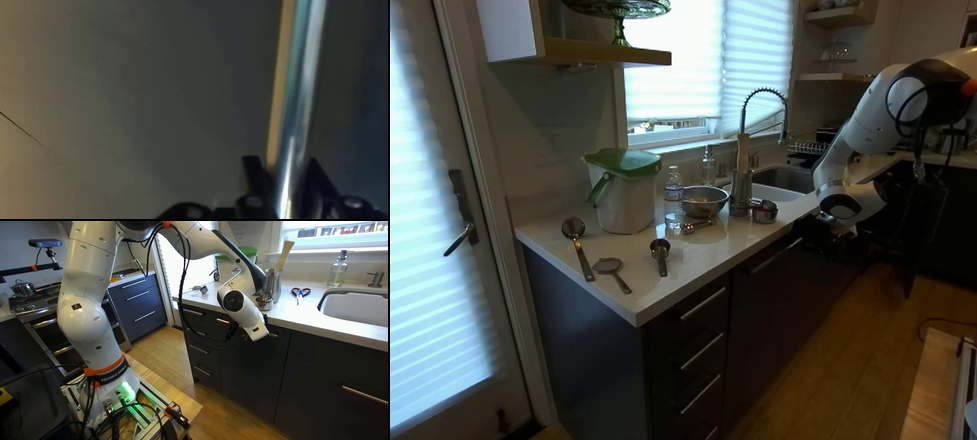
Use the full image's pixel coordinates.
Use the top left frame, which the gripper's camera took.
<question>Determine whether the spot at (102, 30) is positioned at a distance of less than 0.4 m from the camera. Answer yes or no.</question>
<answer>yes</answer>
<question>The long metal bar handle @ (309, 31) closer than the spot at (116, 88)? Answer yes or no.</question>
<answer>yes</answer>
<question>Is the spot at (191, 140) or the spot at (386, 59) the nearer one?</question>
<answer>spot at (386, 59)</answer>
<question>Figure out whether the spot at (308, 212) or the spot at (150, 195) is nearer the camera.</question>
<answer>spot at (308, 212)</answer>
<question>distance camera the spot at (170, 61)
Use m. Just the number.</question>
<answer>0.239</answer>
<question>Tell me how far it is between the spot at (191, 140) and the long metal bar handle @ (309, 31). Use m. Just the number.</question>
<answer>0.128</answer>
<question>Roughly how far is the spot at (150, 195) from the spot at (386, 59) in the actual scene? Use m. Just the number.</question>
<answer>0.192</answer>
